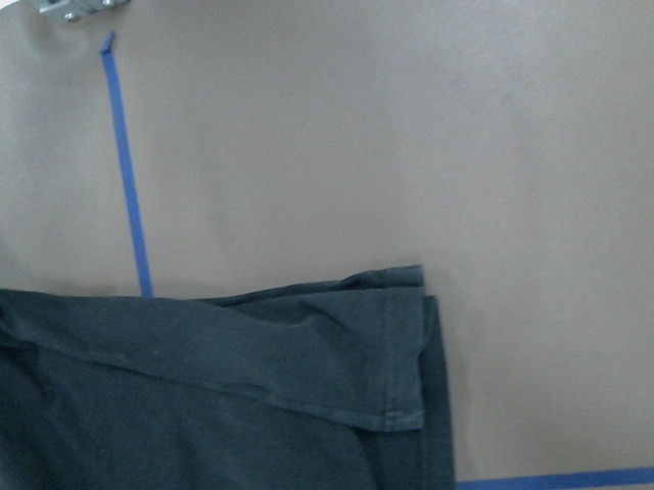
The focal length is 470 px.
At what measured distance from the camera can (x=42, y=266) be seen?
36.5 centimetres

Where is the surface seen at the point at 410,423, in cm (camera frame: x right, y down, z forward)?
(5.3, 11.5, 30.3)

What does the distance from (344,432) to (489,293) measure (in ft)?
0.428

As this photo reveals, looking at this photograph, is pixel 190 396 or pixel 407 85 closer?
pixel 407 85

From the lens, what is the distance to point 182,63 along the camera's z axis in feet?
1.127

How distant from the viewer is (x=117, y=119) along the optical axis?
354 millimetres

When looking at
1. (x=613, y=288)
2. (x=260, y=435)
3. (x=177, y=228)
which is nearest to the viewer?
(x=613, y=288)

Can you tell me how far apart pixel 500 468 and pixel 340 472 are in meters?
0.101

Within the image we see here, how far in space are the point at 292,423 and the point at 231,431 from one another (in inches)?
1.73

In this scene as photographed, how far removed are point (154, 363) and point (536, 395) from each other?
10.14 inches

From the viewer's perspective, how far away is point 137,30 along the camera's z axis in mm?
351

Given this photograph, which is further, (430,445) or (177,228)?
(177,228)

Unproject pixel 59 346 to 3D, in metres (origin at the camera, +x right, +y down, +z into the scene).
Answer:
(-0.201, 0.077, 0.354)

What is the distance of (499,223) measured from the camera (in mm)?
300

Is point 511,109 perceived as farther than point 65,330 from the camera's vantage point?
No

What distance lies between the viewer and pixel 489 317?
0.300 meters

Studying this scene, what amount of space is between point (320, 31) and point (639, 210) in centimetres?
23.3

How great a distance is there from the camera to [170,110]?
34.5 centimetres

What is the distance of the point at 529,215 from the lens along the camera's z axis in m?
0.296

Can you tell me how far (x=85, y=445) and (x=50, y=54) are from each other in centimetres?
29.9

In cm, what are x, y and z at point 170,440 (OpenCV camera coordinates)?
(-11.2, 14.0, 33.4)

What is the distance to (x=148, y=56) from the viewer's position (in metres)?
0.349

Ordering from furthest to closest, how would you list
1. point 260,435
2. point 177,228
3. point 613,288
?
point 177,228 > point 260,435 > point 613,288
